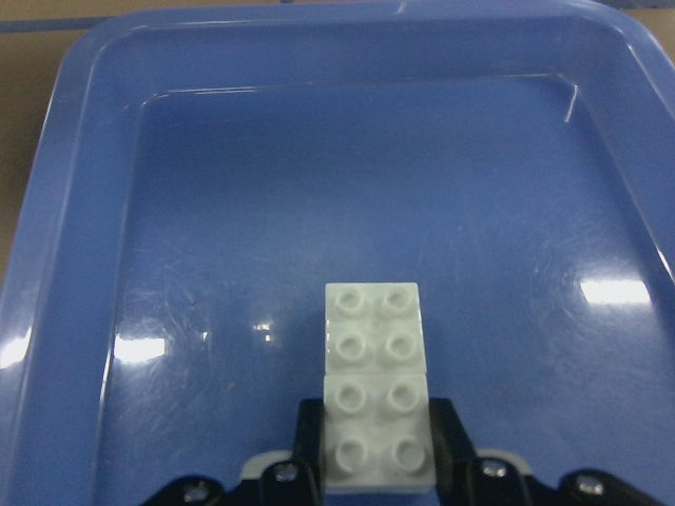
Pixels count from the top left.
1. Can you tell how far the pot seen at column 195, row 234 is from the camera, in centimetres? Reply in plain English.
The camera can't see the pot from here.
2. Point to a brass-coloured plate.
I can't see the brass-coloured plate here.
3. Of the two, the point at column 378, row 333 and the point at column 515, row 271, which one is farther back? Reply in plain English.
I think the point at column 515, row 271.
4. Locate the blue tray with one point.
column 117, row 211
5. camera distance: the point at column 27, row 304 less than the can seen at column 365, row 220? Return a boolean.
This image doesn't seem to have a can in it.
